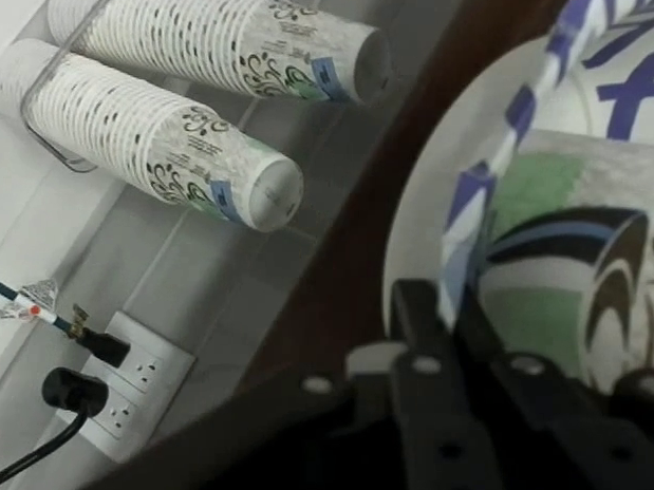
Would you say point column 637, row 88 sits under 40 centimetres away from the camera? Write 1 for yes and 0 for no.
1
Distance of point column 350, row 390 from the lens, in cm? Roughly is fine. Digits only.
12
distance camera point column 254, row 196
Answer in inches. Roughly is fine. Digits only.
23
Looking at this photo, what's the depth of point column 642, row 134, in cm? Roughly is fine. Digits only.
23
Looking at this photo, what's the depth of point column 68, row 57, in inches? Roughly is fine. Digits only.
29
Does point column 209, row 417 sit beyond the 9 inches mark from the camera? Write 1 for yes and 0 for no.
0
